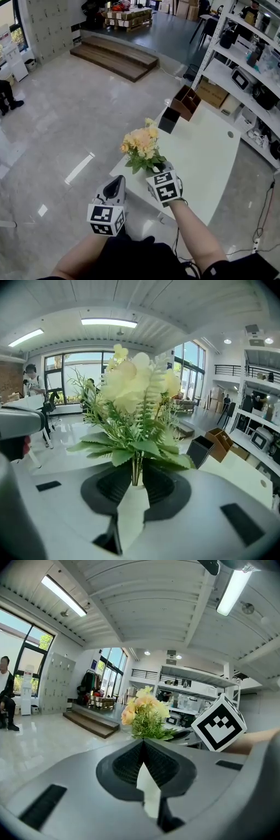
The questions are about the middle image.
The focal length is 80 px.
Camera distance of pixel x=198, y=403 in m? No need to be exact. 4.8 m.
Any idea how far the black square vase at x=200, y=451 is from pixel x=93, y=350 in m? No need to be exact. 4.0 m.
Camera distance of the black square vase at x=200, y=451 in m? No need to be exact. 0.3 m.
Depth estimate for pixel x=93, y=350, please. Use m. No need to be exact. 2.3 m.
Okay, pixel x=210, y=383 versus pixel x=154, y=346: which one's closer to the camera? Pixel x=154, y=346.
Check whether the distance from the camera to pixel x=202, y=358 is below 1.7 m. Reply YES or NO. NO.
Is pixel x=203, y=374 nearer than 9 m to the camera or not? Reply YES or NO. YES.
